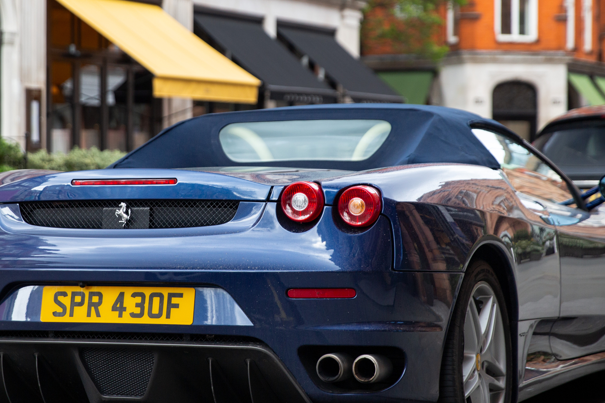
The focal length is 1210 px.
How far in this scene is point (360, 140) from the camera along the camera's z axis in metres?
4.89

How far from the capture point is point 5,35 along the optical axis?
20.8 m

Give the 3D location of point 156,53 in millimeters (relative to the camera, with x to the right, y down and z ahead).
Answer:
(-2667, -2716, 21944)

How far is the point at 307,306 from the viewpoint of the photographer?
372cm

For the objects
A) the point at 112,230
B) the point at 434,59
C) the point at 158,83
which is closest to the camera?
the point at 112,230

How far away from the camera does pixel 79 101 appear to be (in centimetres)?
2277

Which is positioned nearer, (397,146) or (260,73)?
(397,146)

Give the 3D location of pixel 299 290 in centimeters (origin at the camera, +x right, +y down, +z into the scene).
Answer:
(-1, 27, 373)

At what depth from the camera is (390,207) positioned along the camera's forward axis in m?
3.83

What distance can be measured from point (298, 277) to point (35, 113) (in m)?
18.3

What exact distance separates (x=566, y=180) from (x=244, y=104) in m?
23.2

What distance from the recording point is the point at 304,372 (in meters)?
3.76

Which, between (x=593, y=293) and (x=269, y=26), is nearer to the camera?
(x=593, y=293)

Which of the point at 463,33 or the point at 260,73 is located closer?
the point at 260,73

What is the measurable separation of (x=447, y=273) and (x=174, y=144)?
5.91 feet

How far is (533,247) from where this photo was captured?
4693mm

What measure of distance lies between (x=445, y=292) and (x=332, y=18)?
90.0 feet

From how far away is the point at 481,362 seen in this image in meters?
4.23

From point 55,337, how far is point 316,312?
0.88 metres

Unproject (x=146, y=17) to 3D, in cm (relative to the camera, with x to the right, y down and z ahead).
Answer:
(-307, -362, 2348)

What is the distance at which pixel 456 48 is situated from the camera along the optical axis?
41.5 meters

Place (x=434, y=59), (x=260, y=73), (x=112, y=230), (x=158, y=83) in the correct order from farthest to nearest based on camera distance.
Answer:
1. (x=434, y=59)
2. (x=260, y=73)
3. (x=158, y=83)
4. (x=112, y=230)

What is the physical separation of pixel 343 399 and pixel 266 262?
1.61ft
